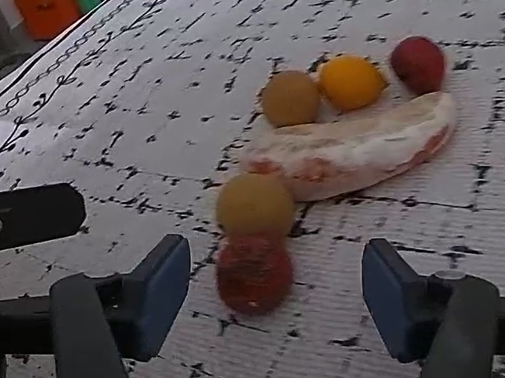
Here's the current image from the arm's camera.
Let's figure out how wide the small dark red fruit at (419, 62) is.
around 2.6cm
Depth of the small dark red fruit at (419, 62) from the viewer?
around 23.6cm
